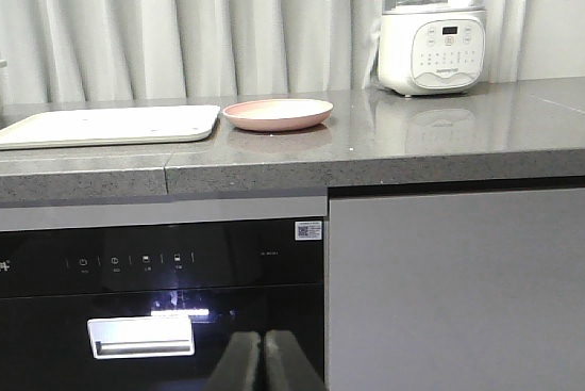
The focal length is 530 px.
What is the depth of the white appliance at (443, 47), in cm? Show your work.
Real size: about 22.1 cm
Edges: (379, 47), (484, 47)
Size in the image = 484 - 379 = 105 px
Distance from the camera = focal length * real size / size in the image = 530 * 22.1 / 105 = 111.6 cm
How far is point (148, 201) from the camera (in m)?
0.762
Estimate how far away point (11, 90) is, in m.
1.330
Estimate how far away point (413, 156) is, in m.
0.724
